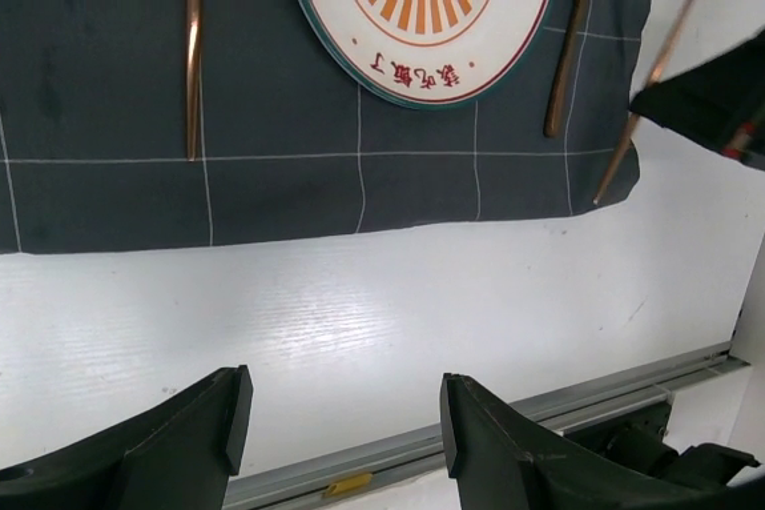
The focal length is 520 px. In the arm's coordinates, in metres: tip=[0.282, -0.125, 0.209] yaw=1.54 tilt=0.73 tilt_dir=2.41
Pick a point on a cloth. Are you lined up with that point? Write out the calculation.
Cloth: pixel (72, 85)
Spot straight below the gripper: (189, 252)
Gap right in the picture ≈ -0.050 m
Gap up in the picture ≈ 0.090 m
Picture right, in the arm's axes = (cos(yaw), sin(yaw)) = (cos(1.54), sin(1.54)) = (0.031, 1.000)
Picture up, in the arm's axes = (-sin(yaw), cos(yaw)) = (-1.000, 0.031)
Move = gap right * picture right + gap up * picture up = -0.050 * (0.031, 1.000) + 0.090 * (-1.000, 0.031) = (-0.092, -0.047) m
Target = tip + move = (0.282, -0.125) + (-0.092, -0.047) = (0.190, -0.172) m
Distance to move = sqrt((-0.092)^2 + (-0.047)^2) = 0.103 m
Lined up (within 0.02 m)? 0.103 >= 0.02, so no
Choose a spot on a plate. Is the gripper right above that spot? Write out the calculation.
Plate: pixel (423, 53)
Spot straight below the gripper: (189, 252)
Gap right in the picture ≈ 0.154 m
Gap up in the picture ≈ 0.117 m
Picture right, in the arm's axes = (cos(yaw), sin(yaw)) = (cos(1.54), sin(1.54)) = (0.031, 1.000)
Picture up, in the arm's axes = (-sin(yaw), cos(yaw)) = (-1.000, 0.031)
Move = gap right * picture right + gap up * picture up = 0.154 * (0.031, 1.000) + 0.117 * (-1.000, 0.031) = (-0.112, 0.158) m
Target = tip + move = (0.282, -0.125) + (-0.112, 0.158) = (0.170, 0.033) m
Distance to move = sqrt((-0.112)^2 + 0.158^2) = 0.194 m
Lined up (within 0.02 m)? 0.194 >= 0.02, so no
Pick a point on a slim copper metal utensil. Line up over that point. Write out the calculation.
Slim copper metal utensil: pixel (193, 92)
Spot straight below the gripper: (189, 252)
Gap right in the picture ≈ 0.009 m
Gap up in the picture ≈ 0.088 m
Picture right, in the arm's axes = (cos(yaw), sin(yaw)) = (cos(1.54), sin(1.54)) = (0.031, 1.000)
Picture up, in the arm's axes = (-sin(yaw), cos(yaw)) = (-1.000, 0.031)
Move = gap right * picture right + gap up * picture up = 0.009 * (0.031, 1.000) + 0.088 * (-1.000, 0.031) = (-0.088, 0.012) m
Target = tip + move = (0.282, -0.125) + (-0.088, 0.012) = (0.194, -0.113) m
Distance to move = sqrt((-0.088)^2 + 0.012^2) = 0.089 m
Already lined up (within 0.02 m)? 0.089 >= 0.02, so no
